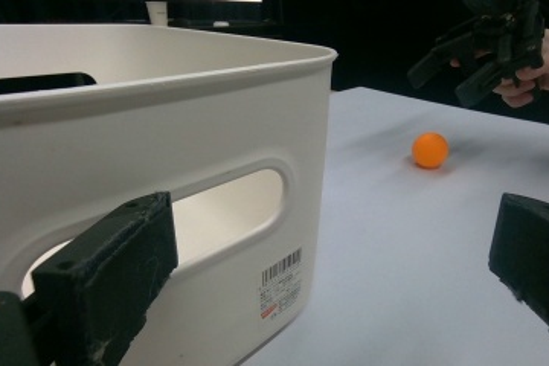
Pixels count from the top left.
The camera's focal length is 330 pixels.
the ball width across = 1.6 inches
measured depth of the ball = 14.7 inches
